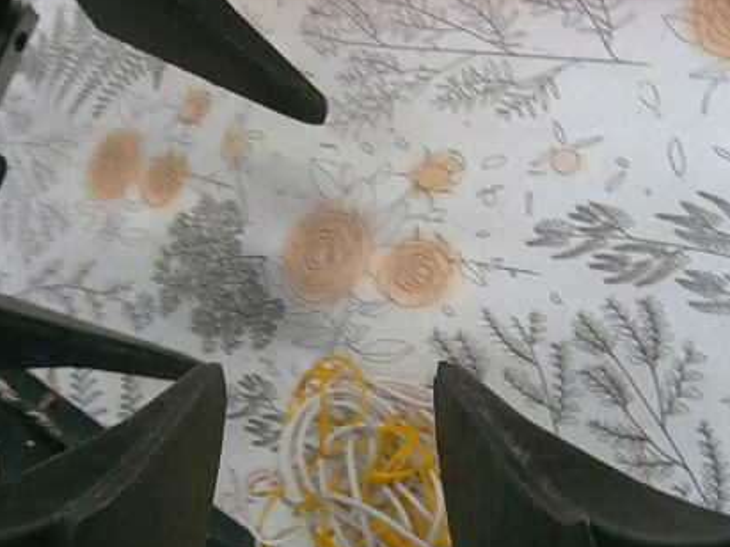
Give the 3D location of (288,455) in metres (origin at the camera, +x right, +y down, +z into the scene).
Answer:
(-0.028, 0.067, 0.254)

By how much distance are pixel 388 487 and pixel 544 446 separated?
148 mm

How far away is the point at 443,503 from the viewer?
0.747 feet

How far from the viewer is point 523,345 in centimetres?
23.2

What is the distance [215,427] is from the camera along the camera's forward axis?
13.5cm

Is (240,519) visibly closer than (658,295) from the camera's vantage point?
No

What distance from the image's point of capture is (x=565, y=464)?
91 mm

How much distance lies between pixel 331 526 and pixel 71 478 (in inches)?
6.73

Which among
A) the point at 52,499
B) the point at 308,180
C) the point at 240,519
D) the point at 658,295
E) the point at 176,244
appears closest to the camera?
the point at 52,499

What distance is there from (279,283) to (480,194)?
0.09 meters

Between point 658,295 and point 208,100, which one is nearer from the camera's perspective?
point 658,295

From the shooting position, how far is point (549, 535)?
70mm

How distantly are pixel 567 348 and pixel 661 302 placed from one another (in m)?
0.03

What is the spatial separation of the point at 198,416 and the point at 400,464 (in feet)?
0.43

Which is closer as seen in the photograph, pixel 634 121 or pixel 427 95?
pixel 634 121

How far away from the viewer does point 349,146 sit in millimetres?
289

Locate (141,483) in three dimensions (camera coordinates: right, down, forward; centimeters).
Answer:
(-2.8, 2.6, 8.4)

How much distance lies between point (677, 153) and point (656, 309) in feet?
0.17

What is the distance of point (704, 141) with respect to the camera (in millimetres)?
224

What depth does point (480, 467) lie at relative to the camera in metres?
0.10

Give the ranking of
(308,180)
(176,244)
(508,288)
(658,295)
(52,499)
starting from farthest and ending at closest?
1. (176,244)
2. (308,180)
3. (508,288)
4. (658,295)
5. (52,499)

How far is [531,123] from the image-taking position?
25.4 cm

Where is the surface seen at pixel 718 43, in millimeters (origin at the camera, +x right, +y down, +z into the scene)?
(114, -74, 231)
